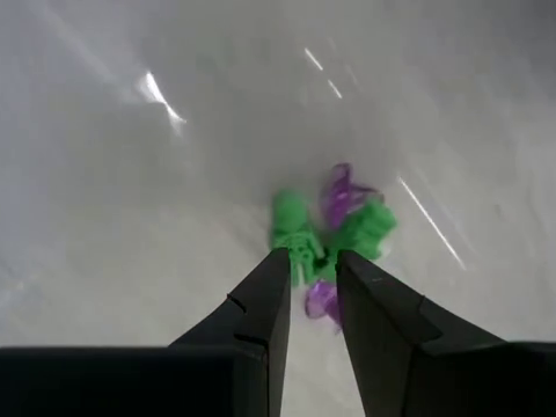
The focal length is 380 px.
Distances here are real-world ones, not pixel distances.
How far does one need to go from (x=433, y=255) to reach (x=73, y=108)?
138 millimetres

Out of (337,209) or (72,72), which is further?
(337,209)

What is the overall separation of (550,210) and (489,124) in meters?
0.047

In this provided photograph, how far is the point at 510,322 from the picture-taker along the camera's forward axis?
0.163m

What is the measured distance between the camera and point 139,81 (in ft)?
0.382

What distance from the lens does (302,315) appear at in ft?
0.499

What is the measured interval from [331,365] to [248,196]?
8.5 centimetres

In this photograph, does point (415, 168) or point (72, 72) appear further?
point (415, 168)

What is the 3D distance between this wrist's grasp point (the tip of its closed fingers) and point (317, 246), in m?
0.025

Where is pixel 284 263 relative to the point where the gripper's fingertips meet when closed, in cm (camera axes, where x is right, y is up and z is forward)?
(-1.2, 0.4, -1.5)

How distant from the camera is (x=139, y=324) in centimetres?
14.7

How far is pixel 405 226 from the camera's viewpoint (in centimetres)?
14.2

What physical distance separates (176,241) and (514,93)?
0.425 ft

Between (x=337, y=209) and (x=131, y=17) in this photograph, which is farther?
(x=337, y=209)

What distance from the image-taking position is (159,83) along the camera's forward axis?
0.384ft

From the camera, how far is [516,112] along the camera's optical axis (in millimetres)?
130

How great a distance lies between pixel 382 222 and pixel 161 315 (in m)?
0.091

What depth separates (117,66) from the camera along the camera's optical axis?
11.4 centimetres

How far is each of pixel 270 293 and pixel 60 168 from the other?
0.089 meters

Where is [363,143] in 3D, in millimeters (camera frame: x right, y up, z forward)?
(29, 23, 129)

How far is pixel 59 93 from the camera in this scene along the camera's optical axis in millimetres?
115

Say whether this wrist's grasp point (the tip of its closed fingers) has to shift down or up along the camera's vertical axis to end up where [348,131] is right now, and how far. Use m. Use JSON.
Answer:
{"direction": "up", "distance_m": 0.044}

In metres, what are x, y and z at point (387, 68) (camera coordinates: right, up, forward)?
(0.036, 0.045, 0.121)

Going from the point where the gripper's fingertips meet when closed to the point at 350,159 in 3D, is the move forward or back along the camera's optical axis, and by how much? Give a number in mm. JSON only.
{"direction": "forward", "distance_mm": 22}

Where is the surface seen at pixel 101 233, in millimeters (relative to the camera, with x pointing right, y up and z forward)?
(-62, -9, 133)
